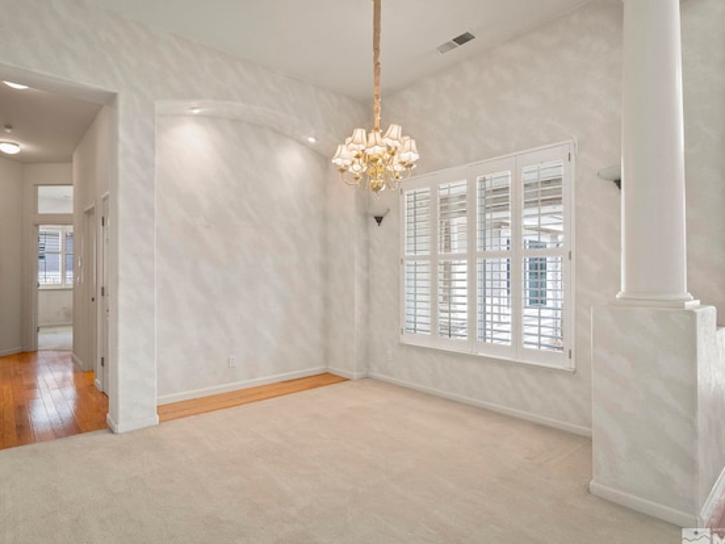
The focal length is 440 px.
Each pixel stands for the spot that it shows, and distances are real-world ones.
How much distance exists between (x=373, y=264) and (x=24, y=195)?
6.53 metres

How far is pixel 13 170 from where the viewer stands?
741 centimetres

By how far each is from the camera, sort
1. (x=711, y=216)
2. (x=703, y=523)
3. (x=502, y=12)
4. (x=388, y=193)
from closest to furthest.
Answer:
(x=703, y=523)
(x=711, y=216)
(x=502, y=12)
(x=388, y=193)

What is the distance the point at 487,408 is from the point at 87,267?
5500mm

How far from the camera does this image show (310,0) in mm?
3722

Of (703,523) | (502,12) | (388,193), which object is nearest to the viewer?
(703,523)

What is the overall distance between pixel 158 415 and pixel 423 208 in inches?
142

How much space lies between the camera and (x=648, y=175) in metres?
2.79

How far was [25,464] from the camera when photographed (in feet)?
10.2

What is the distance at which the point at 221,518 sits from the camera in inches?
98.0

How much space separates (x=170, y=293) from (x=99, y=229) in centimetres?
136

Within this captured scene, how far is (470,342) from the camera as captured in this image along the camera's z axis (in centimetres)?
473

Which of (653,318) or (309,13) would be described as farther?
(309,13)

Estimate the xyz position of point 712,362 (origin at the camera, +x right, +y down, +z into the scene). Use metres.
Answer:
(2.13, 0.55, 2.80)

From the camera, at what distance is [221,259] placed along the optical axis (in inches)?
203

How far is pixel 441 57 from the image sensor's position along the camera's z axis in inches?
186

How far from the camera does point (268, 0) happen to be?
371cm

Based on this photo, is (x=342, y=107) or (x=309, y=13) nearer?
(x=309, y=13)

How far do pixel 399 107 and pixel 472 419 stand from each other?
375cm

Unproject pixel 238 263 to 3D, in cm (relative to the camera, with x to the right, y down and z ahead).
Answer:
(-152, -10, 531)

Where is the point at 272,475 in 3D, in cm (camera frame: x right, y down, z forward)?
(-63, 141, 303)

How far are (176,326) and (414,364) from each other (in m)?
2.78
